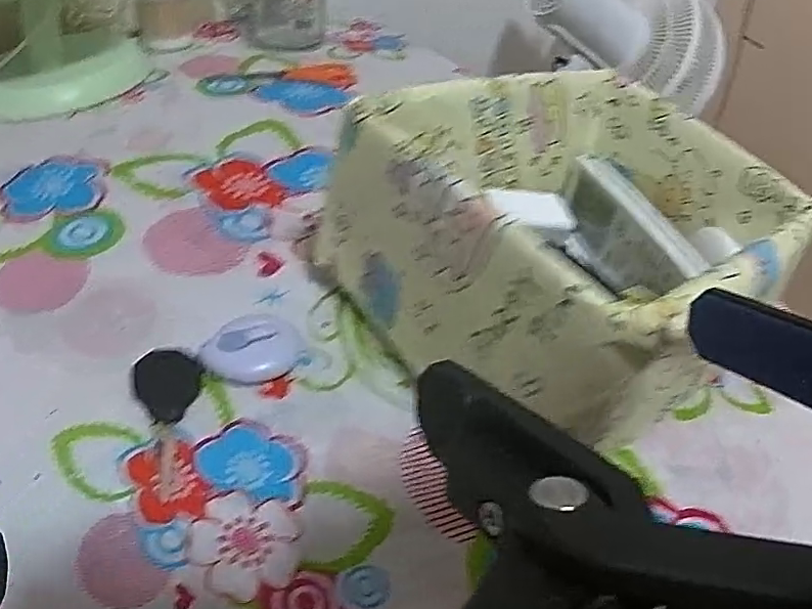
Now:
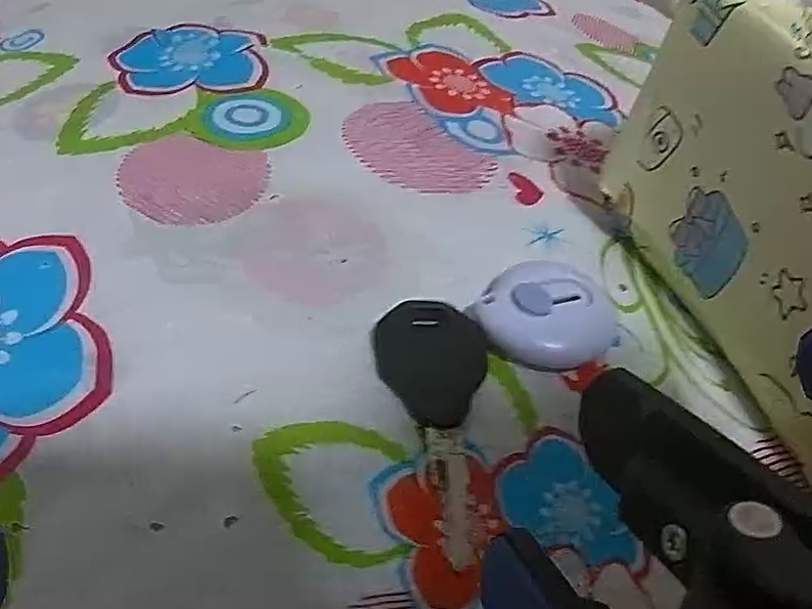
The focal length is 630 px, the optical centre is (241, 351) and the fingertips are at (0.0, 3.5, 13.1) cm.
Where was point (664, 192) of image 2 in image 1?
[351, 258]
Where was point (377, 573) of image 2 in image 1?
[116, 504]
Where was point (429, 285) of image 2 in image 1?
[177, 337]
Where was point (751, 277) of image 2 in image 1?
[407, 309]
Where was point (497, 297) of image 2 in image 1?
[212, 342]
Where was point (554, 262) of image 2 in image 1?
[263, 314]
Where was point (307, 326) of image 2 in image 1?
[95, 369]
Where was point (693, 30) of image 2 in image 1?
[341, 140]
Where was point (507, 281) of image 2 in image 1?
[222, 331]
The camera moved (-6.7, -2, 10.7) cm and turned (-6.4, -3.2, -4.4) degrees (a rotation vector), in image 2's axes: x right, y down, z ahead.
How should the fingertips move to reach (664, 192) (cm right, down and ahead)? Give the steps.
In image 1: (351, 258)
Lens distortion: too large to triangulate
Estimated depth ≈ 16.2 cm
Right of the camera ≈ 13.4 cm
Down from the camera ≈ -5.0 cm
Offset = (right, down, depth) - fingertips = (13.4, -5.0, 16.2) - (0.0, 3.5, 13.1) = (13.4, -8.5, 3.1) cm
Would closing now pinch that exact spot? no
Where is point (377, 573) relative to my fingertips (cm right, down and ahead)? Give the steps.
In image 1: (116, 504)
Lens distortion: too large to triangulate
Estimated depth ≈ 12.8 cm
Right of the camera ≈ 2.9 cm
Down from the camera ≈ 4.8 cm
Offset = (right, down, depth) - fingertips = (2.9, 4.8, 12.8) - (0.0, 3.5, 13.1) = (2.9, 1.3, -0.3) cm
Would closing now pinch that exact spot? maybe
